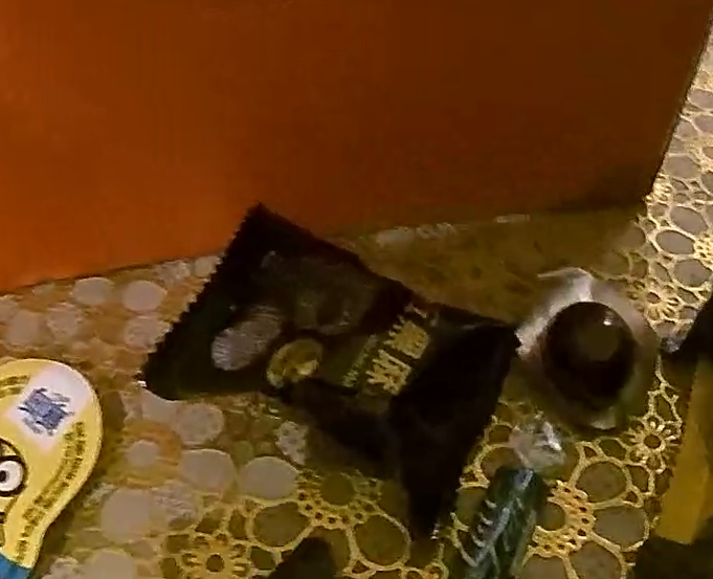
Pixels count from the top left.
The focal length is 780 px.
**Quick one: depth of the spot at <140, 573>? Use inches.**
About 6.6 in.

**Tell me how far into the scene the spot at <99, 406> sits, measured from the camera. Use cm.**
About 19.3 cm.

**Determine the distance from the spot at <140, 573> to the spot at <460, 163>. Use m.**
About 0.129 m.

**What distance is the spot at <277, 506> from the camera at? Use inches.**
About 6.9 in.

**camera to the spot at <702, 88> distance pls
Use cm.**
About 26.6 cm.

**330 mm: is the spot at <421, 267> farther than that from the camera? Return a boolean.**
False

